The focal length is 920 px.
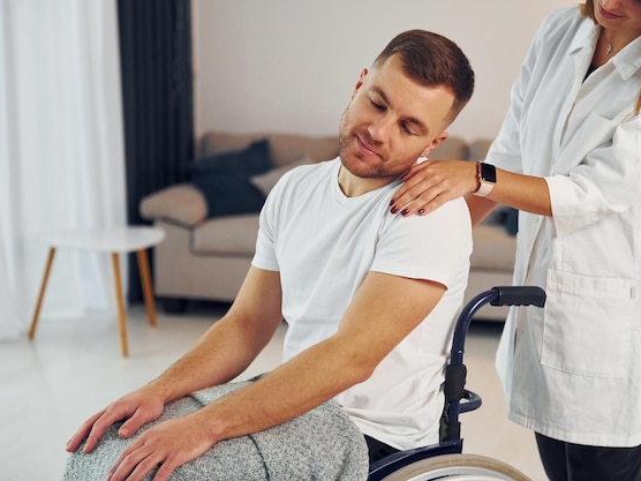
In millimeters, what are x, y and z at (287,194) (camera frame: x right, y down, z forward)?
(-57, -80, 1600)

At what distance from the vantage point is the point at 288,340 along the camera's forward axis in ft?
5.00

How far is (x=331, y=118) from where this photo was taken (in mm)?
5011

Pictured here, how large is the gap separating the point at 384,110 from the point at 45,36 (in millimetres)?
2956

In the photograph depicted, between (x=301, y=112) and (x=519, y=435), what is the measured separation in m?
2.57

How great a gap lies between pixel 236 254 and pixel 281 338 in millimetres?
456

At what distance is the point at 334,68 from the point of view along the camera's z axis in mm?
4949

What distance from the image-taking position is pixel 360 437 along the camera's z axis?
131cm

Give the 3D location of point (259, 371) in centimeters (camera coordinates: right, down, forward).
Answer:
(-23, 49, 348)

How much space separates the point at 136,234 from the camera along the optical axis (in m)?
3.96

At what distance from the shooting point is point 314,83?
197 inches

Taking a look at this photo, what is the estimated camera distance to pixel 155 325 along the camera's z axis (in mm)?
4124

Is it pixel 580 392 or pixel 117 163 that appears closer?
pixel 580 392

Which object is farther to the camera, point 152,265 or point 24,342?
point 152,265

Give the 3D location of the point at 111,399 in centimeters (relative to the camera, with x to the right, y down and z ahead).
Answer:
(-73, 55, 321)

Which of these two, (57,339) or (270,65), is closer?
(57,339)

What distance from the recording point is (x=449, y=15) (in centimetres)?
471

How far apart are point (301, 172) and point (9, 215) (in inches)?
103

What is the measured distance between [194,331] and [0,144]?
1.13 metres

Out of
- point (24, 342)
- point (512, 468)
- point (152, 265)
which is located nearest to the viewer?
point (512, 468)

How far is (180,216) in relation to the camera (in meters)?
4.17

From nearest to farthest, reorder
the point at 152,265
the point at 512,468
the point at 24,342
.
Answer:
the point at 512,468
the point at 24,342
the point at 152,265

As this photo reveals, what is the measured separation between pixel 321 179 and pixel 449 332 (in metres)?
0.34
